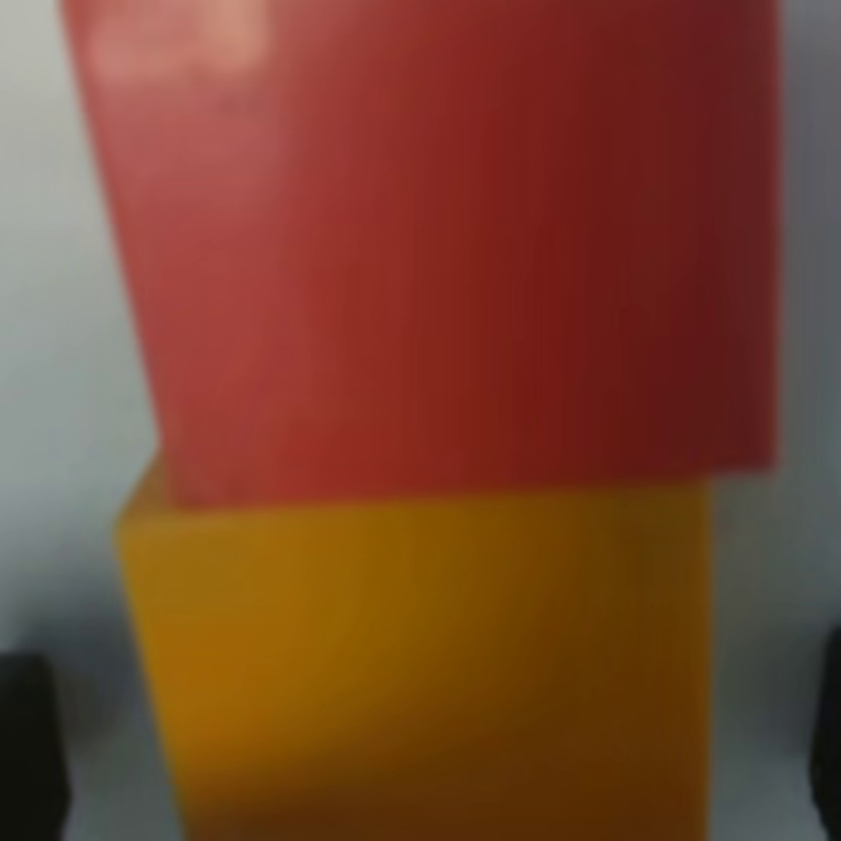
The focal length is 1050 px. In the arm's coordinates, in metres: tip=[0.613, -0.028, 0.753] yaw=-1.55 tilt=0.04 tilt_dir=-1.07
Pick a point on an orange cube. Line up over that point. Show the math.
Orange cube: at (416, 666)
Going straight down, the gripper lands at: (426, 697)
Offset right in the picture ~ -0.003 m
Offset up in the picture ~ 0.021 m
Picture right, in the arm's axes = (cos(yaw), sin(yaw)) = (cos(-1.55), sin(-1.55)) = (0.021, -1.000)
Picture up, in the arm's axes = (-sin(yaw), cos(yaw)) = (1.000, 0.021)
Move = offset right * picture right + offset up * picture up = -0.003 * (0.021, -1.000) + 0.021 * (1.000, 0.021) = (0.021, 0.003) m
Target = tip + move = (0.613, -0.028) + (0.021, 0.003) = (0.634, -0.025) m
Distance to move = sqrt(0.021**2 + 0.003**2) = 0.021 m
Lined up before moving (within 0.02 m)? 0.021 >= 0.02, so no
